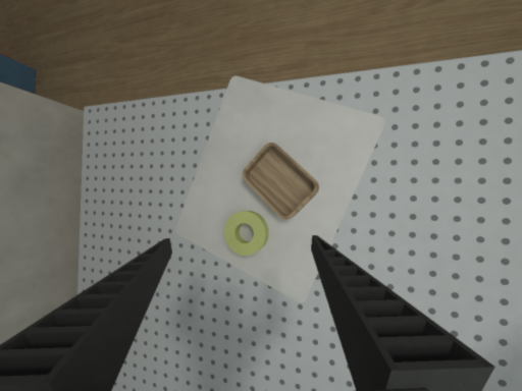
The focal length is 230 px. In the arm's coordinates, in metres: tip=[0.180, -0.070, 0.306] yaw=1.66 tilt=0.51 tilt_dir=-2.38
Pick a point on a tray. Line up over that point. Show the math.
Tray: pixel (279, 180)
Where the gripper would land: (293, 219)
Gap right in the image ≈ -0.021 m
Gap up in the image ≈ 0.061 m
Image right, in the arm's axes = (cos(yaw), sin(yaw)) = (cos(1.66), sin(1.66)) = (-0.089, 0.996)
Image up, in the arm's axes = (-sin(yaw), cos(yaw)) = (-0.996, -0.089)
Move = gap right × image right + gap up × image up = -0.021 × (-0.089, 0.996) + 0.061 × (-0.996, -0.089) = (-0.059, -0.026) m
Target = tip + move = (0.180, -0.070) + (-0.059, -0.026) = (0.121, -0.096) m
Length of the move = √((-0.059)² + (-0.026)²) = 0.064 m
Already lined up (within 0.02 m)? 0.064 ≥ 0.02, so no
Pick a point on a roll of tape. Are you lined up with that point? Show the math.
Roll of tape: pixel (236, 235)
Where the gripper would land: (293, 219)
Gap right in the image ≈ -0.091 m
Gap up in the image ≈ -0.026 m
Image right, in the arm's axes = (cos(yaw), sin(yaw)) = (cos(1.66), sin(1.66)) = (-0.089, 0.996)
Image up, in the arm's axes = (-sin(yaw), cos(yaw)) = (-0.996, -0.089)
Move = gap right × image right + gap up × image up = -0.091 × (-0.089, 0.996) + (-0.026) × (-0.996, -0.089) = (0.034, -0.088) m
Target = tip + move = (0.180, -0.070) + (0.034, -0.088) = (0.214, -0.158) m
Length of the move = √(0.034² + (-0.088)²) = 0.094 m
Lined up (within 0.02 m)? 0.094 ≥ 0.02, so no
